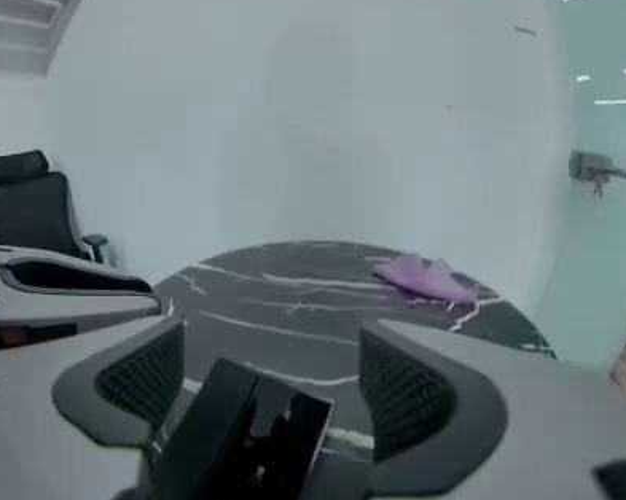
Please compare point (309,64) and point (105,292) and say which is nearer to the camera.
point (105,292)
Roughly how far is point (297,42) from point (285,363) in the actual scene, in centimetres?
82.6
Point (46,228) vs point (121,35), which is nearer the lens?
point (121,35)
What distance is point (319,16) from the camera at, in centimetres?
52.5
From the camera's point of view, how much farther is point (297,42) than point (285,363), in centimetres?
20.9
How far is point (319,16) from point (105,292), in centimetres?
85.0
